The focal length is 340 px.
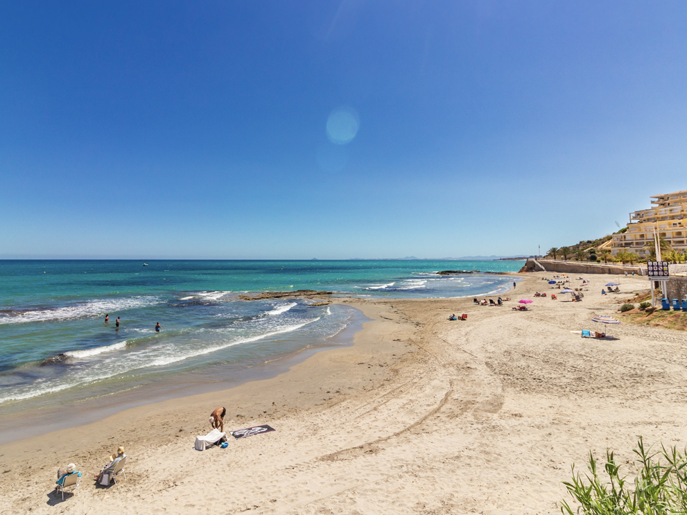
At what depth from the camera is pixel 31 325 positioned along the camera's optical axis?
26897 millimetres

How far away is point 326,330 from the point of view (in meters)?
27.3

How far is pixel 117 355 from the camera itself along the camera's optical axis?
64.5ft

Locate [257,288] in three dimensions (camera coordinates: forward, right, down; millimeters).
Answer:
(62695, -16248, 5960)

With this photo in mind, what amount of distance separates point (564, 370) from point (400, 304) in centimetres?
2662

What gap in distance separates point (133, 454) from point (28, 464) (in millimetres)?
2793

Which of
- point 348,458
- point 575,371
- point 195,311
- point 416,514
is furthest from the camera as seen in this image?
point 195,311

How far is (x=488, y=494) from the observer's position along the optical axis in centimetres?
740

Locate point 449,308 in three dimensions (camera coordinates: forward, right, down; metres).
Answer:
(37.81, 11.63, 5.66)

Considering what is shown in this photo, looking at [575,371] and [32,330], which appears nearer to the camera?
[575,371]

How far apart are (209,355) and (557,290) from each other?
51.4 m

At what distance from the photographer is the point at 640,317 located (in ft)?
76.3

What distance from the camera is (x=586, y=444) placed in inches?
362

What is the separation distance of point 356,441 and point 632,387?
10.8m

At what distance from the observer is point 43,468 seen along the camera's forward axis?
8908 millimetres

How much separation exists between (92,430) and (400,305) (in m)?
33.7

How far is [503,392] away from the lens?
13092 millimetres

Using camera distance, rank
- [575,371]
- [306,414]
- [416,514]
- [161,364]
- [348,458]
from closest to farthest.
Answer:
[416,514] < [348,458] < [306,414] < [575,371] < [161,364]

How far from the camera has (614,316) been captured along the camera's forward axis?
25.5 meters

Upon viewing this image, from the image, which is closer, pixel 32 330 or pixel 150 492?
pixel 150 492

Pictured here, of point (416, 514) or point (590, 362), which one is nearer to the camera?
point (416, 514)

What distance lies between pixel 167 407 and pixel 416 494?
33.0ft

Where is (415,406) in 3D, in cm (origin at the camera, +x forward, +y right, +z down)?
(1222, 256, 537)
